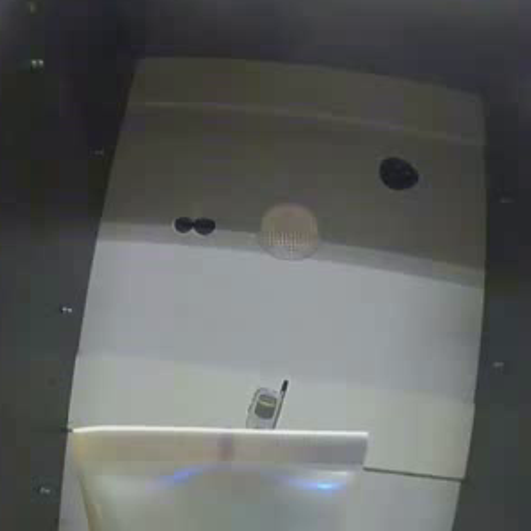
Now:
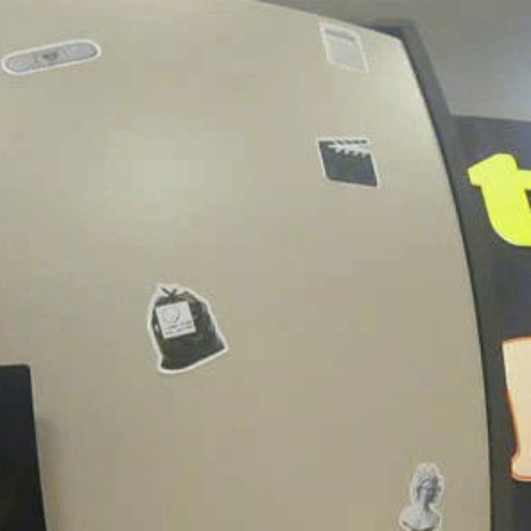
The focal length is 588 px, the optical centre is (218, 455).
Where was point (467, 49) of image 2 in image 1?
out of view
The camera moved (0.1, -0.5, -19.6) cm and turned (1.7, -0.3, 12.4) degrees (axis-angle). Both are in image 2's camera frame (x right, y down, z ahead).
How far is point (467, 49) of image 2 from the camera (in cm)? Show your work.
Same point in image 1: out of view, so can't triangulate
Depth ~ 165.7 cm
